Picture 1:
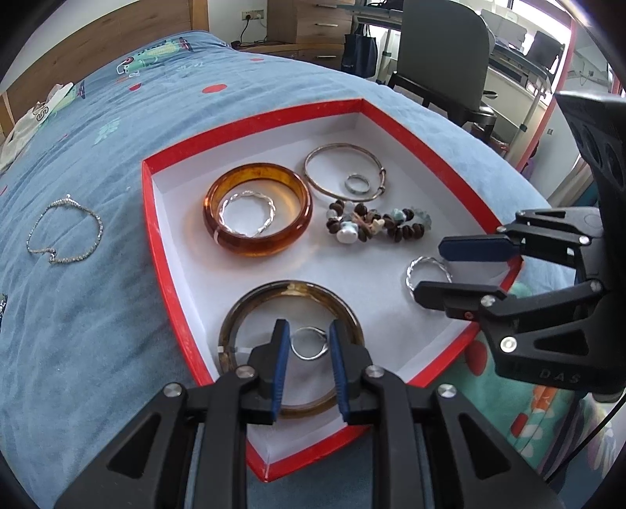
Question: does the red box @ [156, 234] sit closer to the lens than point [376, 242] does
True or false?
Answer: True

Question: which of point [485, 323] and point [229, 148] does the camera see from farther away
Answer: Point [229, 148]

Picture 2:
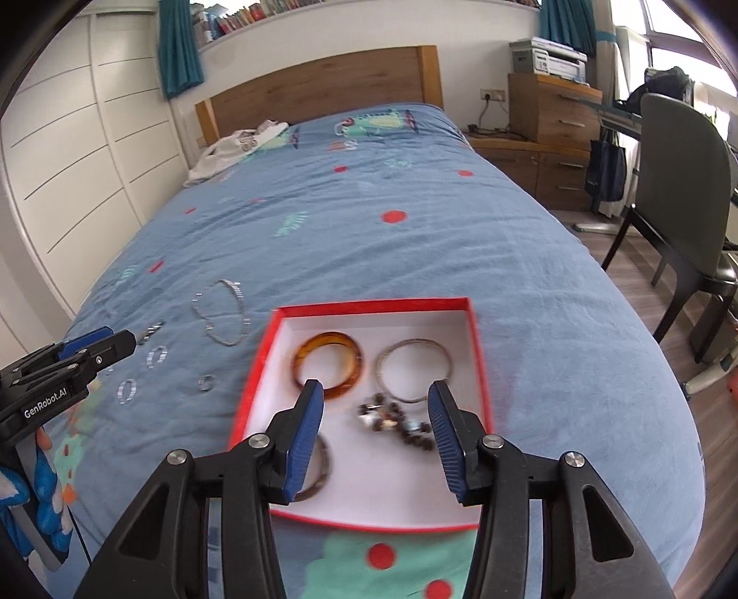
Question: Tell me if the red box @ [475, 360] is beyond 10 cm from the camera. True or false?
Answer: True

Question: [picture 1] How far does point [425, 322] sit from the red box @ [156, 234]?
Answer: Around 16.6 cm

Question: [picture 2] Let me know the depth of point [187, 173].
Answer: Around 158.7 cm

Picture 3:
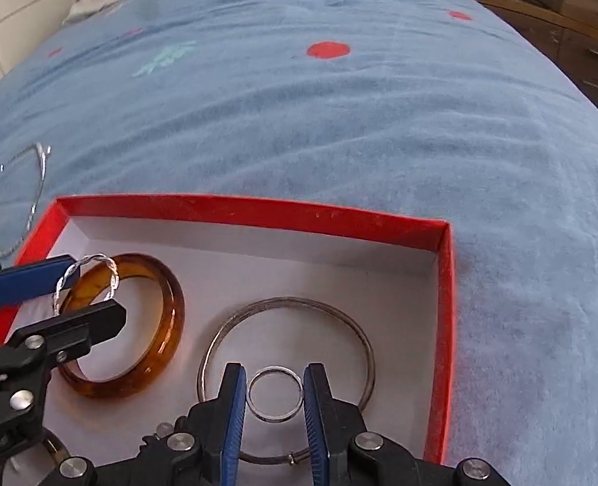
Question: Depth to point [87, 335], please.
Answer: Around 11.8 cm

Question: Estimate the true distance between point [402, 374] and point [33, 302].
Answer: Around 18.5 cm

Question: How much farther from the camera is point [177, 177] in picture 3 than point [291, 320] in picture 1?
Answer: 8.5 cm

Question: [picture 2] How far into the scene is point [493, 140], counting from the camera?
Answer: Around 120.7 cm

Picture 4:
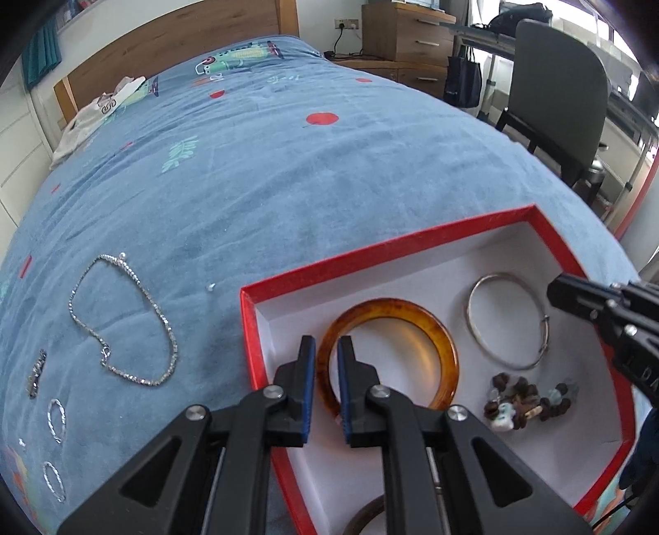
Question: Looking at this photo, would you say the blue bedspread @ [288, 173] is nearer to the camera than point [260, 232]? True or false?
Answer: False

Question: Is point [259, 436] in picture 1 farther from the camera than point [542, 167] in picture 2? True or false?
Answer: False

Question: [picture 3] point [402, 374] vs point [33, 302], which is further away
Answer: Point [33, 302]

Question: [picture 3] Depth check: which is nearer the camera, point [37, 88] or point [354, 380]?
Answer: Point [354, 380]

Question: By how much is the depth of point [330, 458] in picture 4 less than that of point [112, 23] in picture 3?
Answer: 55.3 cm

